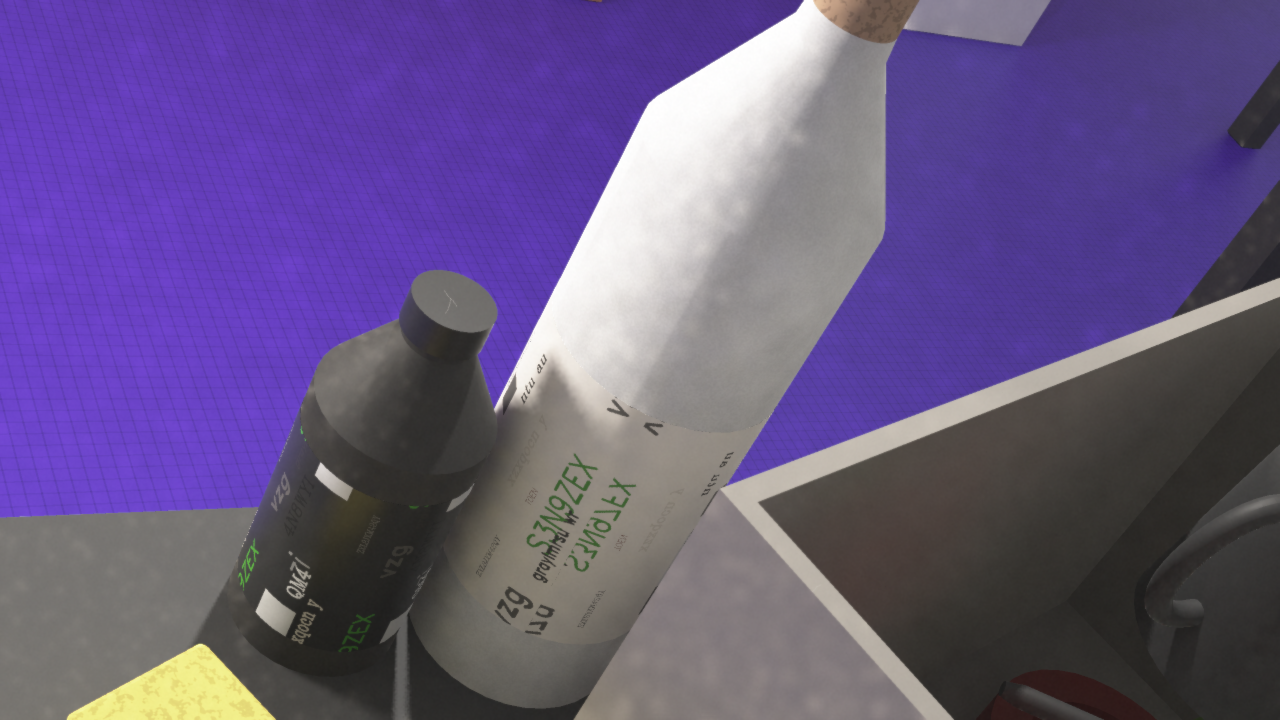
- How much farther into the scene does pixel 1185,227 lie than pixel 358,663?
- 82.7 inches
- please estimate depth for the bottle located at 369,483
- 23.7 inches
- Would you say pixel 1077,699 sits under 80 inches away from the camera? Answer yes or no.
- Yes
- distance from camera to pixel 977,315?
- 91.2 inches
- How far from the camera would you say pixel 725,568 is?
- 19.1 inches
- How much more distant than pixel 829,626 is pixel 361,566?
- 6.4 inches
